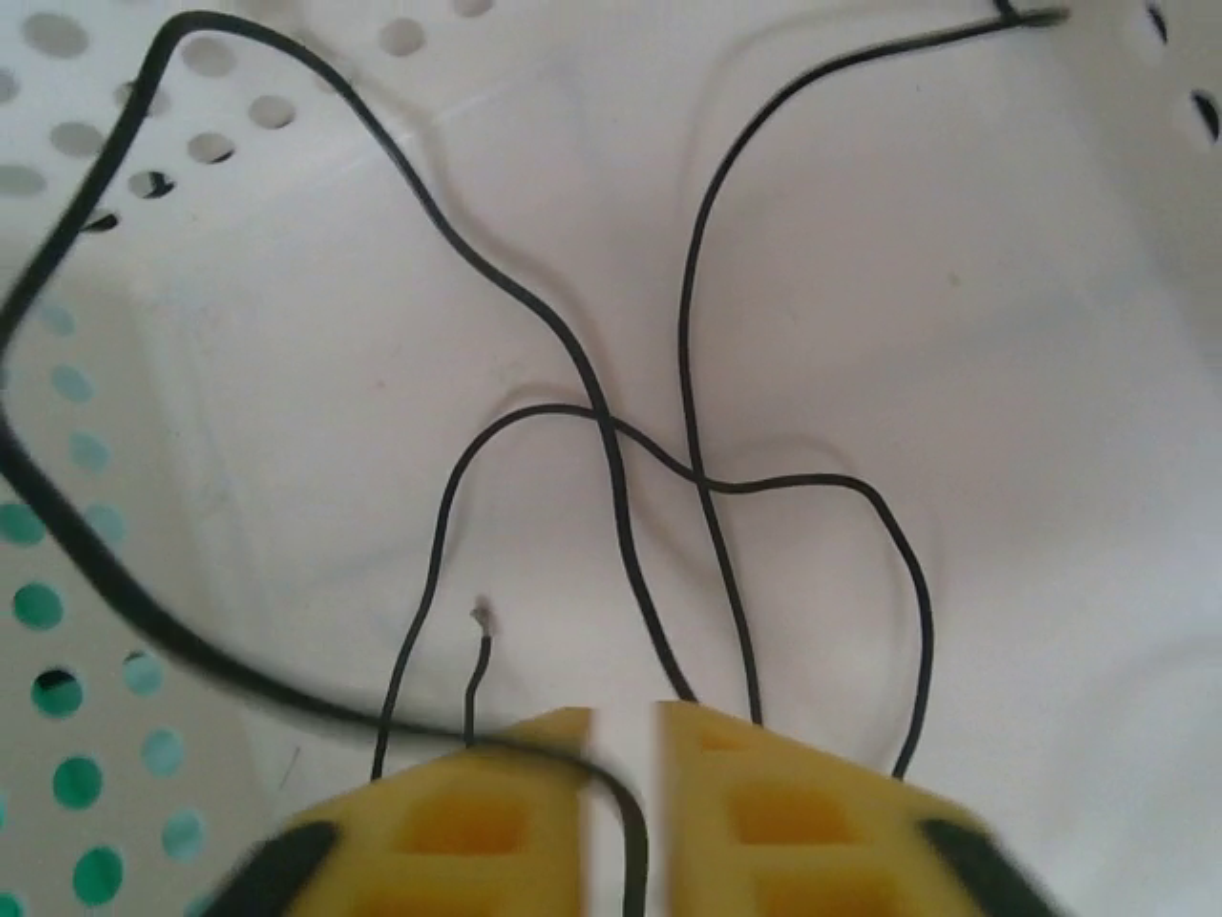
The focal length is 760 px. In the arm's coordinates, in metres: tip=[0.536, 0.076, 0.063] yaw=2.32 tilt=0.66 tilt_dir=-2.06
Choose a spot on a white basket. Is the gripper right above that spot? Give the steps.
White basket: at (961, 281)
Where the gripper would land: (686, 694)
Offset right in the image: about 0.052 m
Offset up in the image: about 0.071 m
Image right, in the arm's axes = (cos(yaw), sin(yaw)) = (cos(2.32), sin(2.32)) = (-0.681, 0.732)
Image up, in the arm's axes = (-sin(yaw), cos(yaw)) = (-0.732, -0.681)
Move = offset right * image right + offset up * image up = 0.052 * (-0.681, 0.732) + 0.071 * (-0.732, -0.681) = (-0.087, -0.010) m
New position = tip + move = (0.536, 0.076) + (-0.087, -0.010) = (0.449, 0.066) m
Length of the move = sqrt((-0.087)^2 + (-0.010)^2) = 0.088 m
Lined up (within 0.02 m)? 0.088 >= 0.02, so no
